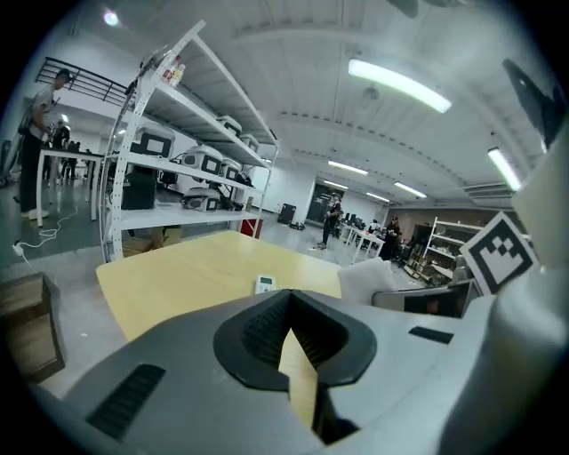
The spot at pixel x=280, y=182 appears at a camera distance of 531 cm.
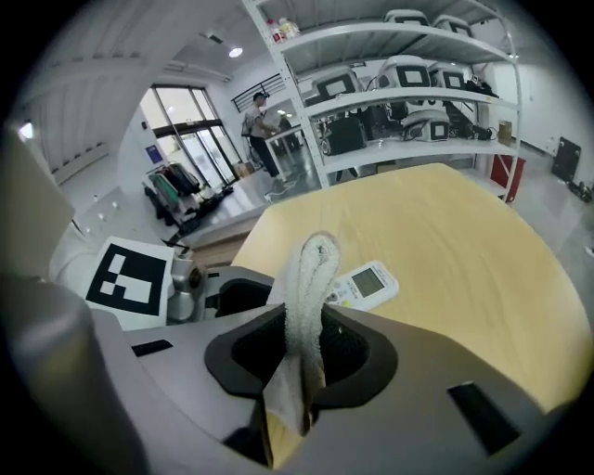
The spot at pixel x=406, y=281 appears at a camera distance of 14 cm.
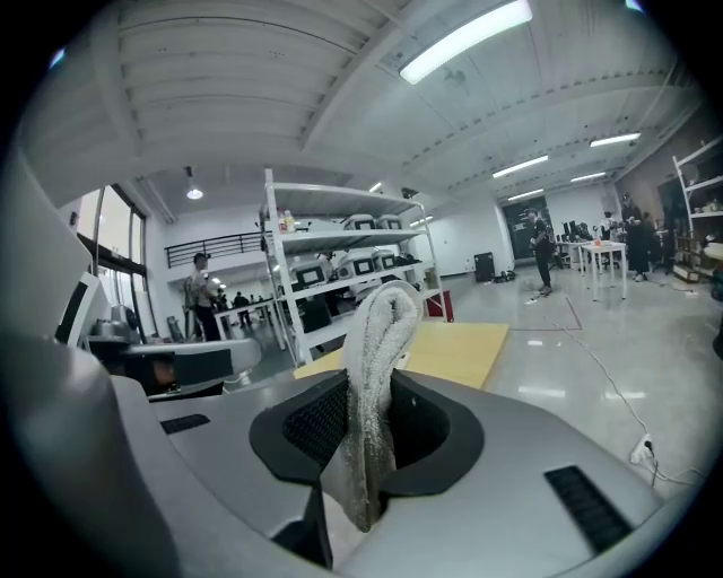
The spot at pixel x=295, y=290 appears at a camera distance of 122 cm.
